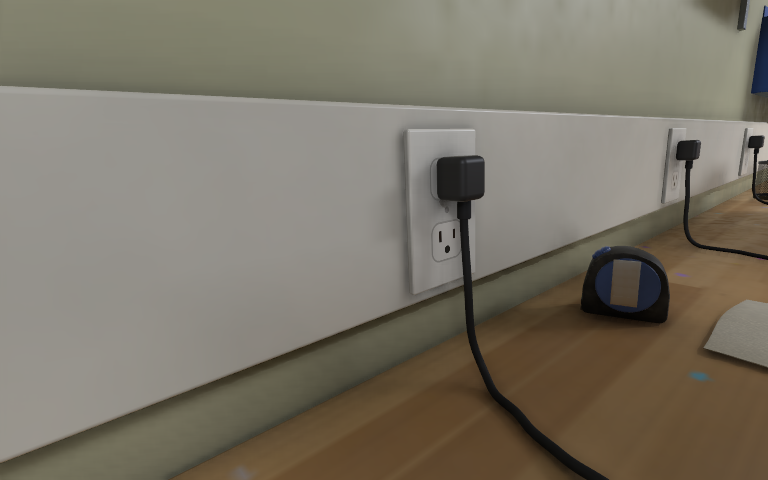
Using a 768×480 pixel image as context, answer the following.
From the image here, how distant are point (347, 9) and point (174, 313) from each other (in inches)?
8.21

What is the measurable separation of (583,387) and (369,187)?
0.681ft

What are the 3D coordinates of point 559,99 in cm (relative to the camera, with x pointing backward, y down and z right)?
(-42.9, -15.6, 19.5)

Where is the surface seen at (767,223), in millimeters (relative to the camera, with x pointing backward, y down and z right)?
(-746, -32, 740)

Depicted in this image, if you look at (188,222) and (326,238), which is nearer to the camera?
(188,222)

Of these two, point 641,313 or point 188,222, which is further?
point 641,313

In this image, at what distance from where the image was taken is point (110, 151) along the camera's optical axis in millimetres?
157

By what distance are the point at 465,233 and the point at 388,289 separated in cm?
6.6

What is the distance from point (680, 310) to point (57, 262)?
0.49 m

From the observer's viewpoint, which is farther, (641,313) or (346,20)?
(641,313)

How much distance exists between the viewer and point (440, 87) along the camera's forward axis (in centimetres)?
31.1

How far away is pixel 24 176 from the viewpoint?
14.2 cm

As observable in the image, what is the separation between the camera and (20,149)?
0.14 m

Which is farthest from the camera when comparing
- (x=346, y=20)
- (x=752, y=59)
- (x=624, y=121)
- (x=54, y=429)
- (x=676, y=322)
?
(x=752, y=59)

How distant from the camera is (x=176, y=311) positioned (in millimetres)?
181

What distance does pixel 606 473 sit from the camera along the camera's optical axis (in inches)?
8.01

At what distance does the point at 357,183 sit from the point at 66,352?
15.9 cm

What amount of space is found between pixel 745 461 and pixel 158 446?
31.7 cm

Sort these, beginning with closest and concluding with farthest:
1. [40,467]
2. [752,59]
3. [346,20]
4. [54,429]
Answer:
1. [54,429]
2. [40,467]
3. [346,20]
4. [752,59]

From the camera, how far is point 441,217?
28.0 centimetres

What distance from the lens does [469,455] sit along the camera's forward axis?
220mm

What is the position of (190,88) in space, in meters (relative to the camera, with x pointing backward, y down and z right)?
(-0.199, -0.078, -0.099)

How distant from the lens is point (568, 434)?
23.2 cm
